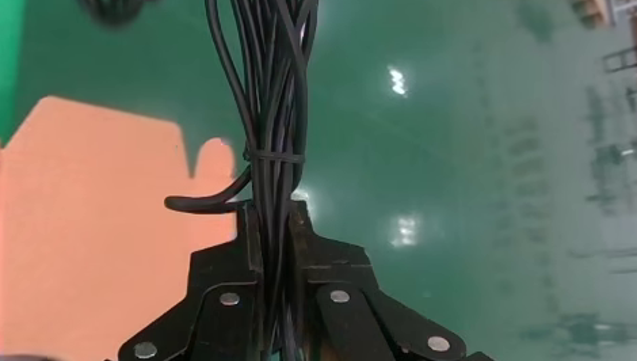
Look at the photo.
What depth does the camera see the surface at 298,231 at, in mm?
142 mm

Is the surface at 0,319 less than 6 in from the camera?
No

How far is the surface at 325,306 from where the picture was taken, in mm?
110 mm

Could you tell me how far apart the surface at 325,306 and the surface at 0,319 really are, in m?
0.357 m

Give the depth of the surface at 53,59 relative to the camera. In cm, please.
50.7 cm

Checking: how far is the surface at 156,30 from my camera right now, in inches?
24.3 in

